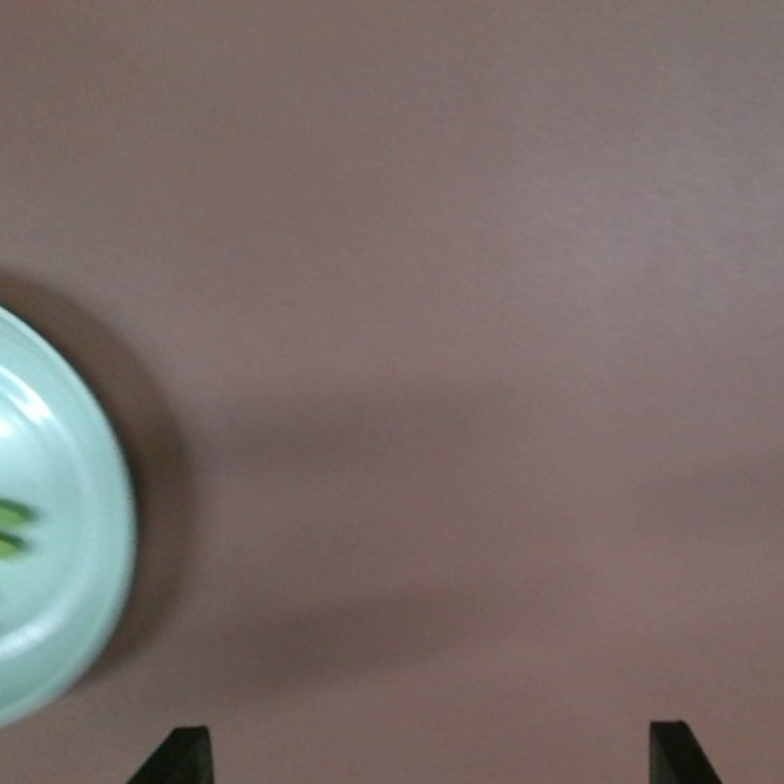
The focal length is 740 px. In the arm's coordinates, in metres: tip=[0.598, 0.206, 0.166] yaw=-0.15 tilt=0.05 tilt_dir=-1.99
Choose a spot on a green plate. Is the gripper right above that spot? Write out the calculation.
Green plate: at (0, 497)
Where the gripper would land: (460, 534)
Error right in the image ~ -0.199 m
Error up in the image ~ 0.021 m
Image right, in the arm's axes = (cos(yaw), sin(yaw)) = (cos(-0.15), sin(-0.15)) = (0.989, -0.149)
Image up, in the arm's axes = (-sin(yaw), cos(yaw)) = (0.149, 0.989)
Move = error right * image right + error up * image up = -0.199 * (0.989, -0.149) + 0.021 * (0.149, 0.989) = (-0.194, 0.050) m
Target = tip + move = (0.598, 0.206) + (-0.194, 0.050) = (0.404, 0.256) m
Length of the move = sqrt((-0.194)**2 + 0.050**2) = 0.200 m
Lined up (within 0.02 m)? 0.200 >= 0.02, so no
